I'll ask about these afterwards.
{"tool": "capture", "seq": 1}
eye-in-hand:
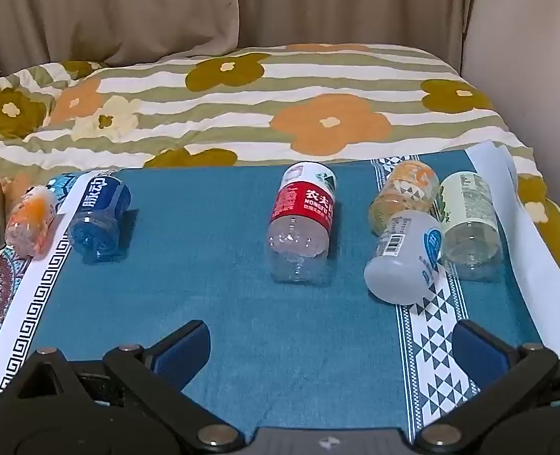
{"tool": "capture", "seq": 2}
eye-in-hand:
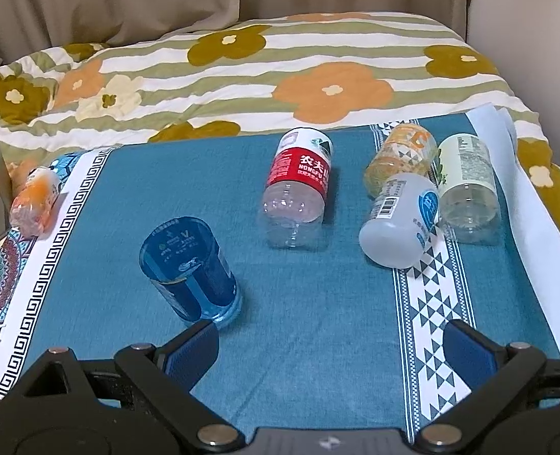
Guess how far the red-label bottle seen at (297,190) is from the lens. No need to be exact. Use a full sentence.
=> Looking through the camera, the red-label bottle seen at (297,190) is about 351 mm away.
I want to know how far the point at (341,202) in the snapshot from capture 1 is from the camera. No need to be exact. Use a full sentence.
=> The point at (341,202) in the snapshot from capture 1 sits 447 mm from the camera.
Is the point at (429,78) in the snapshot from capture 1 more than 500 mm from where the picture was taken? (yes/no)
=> yes
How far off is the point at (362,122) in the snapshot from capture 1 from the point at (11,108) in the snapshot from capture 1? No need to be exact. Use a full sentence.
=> The point at (362,122) in the snapshot from capture 1 lies at a distance from the point at (11,108) in the snapshot from capture 1 of about 1208 mm.
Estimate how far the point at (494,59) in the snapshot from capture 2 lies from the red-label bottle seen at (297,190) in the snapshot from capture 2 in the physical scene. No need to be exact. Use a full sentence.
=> The direct distance between the red-label bottle seen at (297,190) in the snapshot from capture 2 and the point at (494,59) in the snapshot from capture 2 works out to 1150 mm.
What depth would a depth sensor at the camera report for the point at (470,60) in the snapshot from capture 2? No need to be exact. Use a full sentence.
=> The depth of the point at (470,60) in the snapshot from capture 2 is 892 mm.
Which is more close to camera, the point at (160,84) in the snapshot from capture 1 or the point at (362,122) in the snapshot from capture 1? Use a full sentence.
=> Weighing the point at (160,84) in the snapshot from capture 1 against the point at (362,122) in the snapshot from capture 1 for camera distance, the nearer is the point at (362,122) in the snapshot from capture 1.
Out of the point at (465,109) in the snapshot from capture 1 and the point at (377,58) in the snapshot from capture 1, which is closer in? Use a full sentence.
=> Comparing the point at (465,109) in the snapshot from capture 1 and the point at (377,58) in the snapshot from capture 1, the smaller distance from the camera belongs to the point at (465,109) in the snapshot from capture 1.
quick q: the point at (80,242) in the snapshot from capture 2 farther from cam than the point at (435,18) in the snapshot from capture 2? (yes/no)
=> no
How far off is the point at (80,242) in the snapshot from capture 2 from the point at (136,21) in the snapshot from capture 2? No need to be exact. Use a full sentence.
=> The distance of the point at (136,21) in the snapshot from capture 2 from the point at (80,242) in the snapshot from capture 2 is about 1308 mm.
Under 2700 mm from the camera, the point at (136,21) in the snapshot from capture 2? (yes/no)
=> yes
